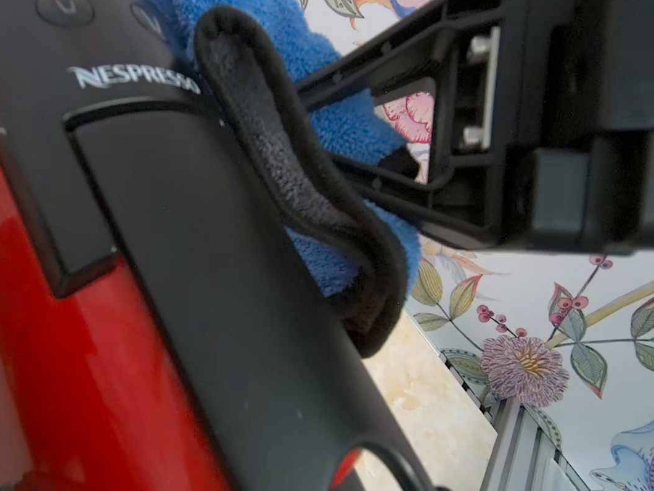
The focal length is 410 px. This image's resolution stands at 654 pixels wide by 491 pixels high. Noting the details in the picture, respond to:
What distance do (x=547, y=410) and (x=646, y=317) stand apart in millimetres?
142

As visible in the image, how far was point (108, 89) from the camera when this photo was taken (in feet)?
0.275

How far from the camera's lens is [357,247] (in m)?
0.121

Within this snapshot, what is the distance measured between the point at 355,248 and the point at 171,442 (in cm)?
7.2

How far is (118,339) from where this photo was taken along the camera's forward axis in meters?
0.066

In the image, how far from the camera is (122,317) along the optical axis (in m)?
0.067

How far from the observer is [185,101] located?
96mm

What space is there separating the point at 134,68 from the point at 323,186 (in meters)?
0.056

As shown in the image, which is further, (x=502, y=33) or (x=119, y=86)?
(x=502, y=33)

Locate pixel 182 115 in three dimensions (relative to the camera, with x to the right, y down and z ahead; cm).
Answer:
(-3.3, -2.8, 9.2)

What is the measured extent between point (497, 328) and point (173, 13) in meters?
0.514

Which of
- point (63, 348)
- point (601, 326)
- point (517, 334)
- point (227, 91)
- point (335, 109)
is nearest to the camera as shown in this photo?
point (63, 348)

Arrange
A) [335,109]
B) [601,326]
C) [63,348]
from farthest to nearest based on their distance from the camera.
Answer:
[601,326], [335,109], [63,348]

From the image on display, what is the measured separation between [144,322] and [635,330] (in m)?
0.538

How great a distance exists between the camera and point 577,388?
0.531 m

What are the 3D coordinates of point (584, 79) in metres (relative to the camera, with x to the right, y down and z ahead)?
(0.048, -0.030, 0.100)

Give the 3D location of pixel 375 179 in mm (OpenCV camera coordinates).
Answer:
(12, -18, 130)

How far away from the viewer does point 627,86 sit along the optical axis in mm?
91

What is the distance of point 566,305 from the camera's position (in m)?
0.511

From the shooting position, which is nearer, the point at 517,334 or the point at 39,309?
the point at 39,309

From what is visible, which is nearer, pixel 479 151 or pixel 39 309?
pixel 39 309

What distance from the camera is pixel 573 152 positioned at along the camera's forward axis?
0.099 meters

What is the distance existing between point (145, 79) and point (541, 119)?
0.093 meters
